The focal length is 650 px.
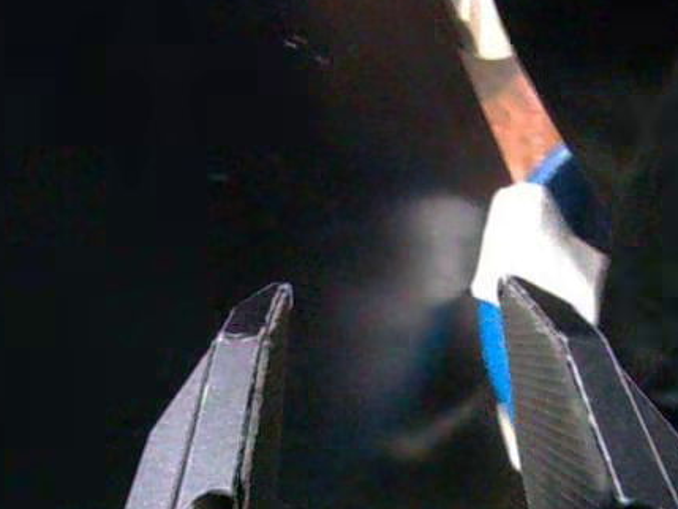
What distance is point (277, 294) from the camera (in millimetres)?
107

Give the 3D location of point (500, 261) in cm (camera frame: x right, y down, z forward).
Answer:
(11.4, 0.5, 46.0)

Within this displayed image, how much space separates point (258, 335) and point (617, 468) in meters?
0.046

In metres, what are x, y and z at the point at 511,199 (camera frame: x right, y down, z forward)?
(0.122, -0.039, 0.460)

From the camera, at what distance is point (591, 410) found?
76 mm

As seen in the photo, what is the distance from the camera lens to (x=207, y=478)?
0.070 m

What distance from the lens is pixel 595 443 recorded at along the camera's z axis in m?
0.073

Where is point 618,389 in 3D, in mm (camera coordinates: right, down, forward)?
(34, 16, 80)

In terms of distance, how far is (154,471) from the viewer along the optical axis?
2.81 inches

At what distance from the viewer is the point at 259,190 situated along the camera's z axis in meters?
0.268

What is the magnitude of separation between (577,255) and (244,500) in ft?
1.338

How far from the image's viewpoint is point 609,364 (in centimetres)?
8.3

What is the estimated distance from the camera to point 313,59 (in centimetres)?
32.7

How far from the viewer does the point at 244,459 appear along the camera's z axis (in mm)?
74
